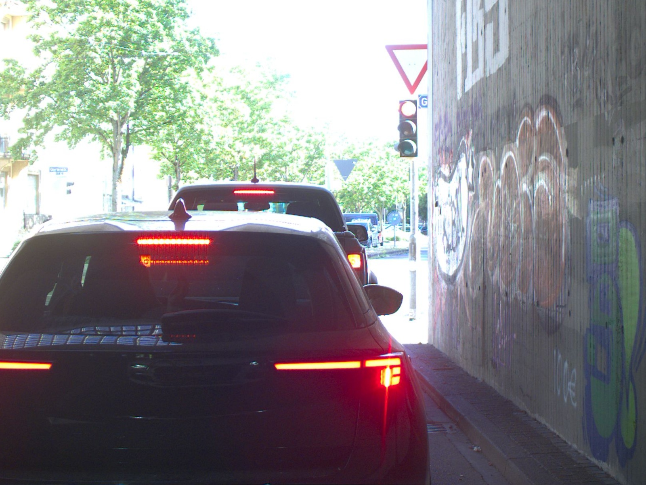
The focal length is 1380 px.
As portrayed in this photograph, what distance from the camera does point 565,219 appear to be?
9086mm

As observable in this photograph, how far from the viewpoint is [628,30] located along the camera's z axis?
24.3 feet

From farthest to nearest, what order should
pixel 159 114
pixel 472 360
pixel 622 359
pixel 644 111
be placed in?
pixel 159 114 → pixel 472 360 → pixel 622 359 → pixel 644 111

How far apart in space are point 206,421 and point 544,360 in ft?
19.4

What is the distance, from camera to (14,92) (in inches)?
2195

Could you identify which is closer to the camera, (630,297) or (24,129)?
(630,297)

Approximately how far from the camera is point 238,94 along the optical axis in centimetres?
6925

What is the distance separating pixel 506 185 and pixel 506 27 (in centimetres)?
129

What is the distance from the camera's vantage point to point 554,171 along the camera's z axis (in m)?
9.43

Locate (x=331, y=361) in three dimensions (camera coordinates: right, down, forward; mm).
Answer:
(27, 385, 4508)

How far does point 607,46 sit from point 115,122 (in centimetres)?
5722

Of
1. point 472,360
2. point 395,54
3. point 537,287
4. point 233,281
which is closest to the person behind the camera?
point 233,281

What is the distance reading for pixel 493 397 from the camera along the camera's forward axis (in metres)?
11.2

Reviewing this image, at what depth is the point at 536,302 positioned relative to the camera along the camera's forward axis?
33.0 ft

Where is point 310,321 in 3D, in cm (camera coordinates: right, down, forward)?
(-4, 25, 452)

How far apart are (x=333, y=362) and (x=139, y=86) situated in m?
50.7

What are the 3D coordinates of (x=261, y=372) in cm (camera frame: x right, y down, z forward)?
(-19, 40, 426)

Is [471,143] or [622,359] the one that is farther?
[471,143]

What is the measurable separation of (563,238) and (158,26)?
46657 mm

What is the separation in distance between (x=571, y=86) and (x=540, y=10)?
1299 millimetres

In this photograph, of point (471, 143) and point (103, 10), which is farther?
point (103, 10)

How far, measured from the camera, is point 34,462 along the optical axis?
4250 millimetres

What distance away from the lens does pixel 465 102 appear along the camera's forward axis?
13.8 meters
